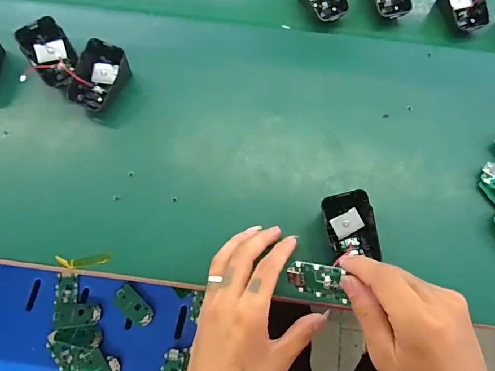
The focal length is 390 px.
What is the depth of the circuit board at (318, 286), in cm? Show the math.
Edge pixels: (287, 268), (349, 306)
True size ≈ 5.8 cm
Size in pixels = √((349 - 287)² + (306 - 268)²) = 73 px
Depth = focal length · true size / size in pixels = 390 · 5.8 / 73 = 31.0 cm
